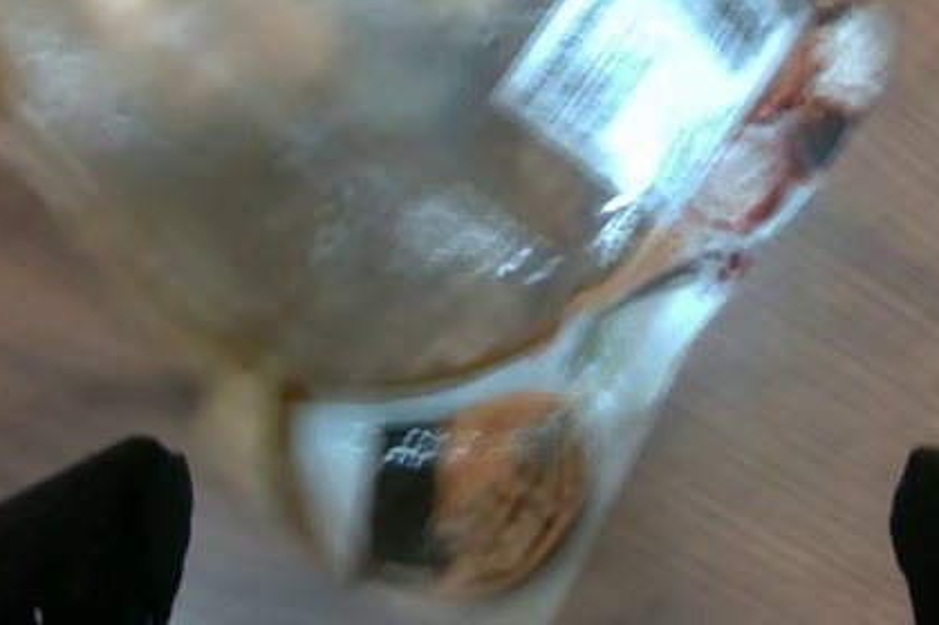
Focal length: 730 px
Prompt: Robot: what's my move to the white barcode label located at <651, 57> in my own frame, on all axes?
Response: 2.1 centimeters to the right, 4.4 centimeters up, 5.0 centimeters forward

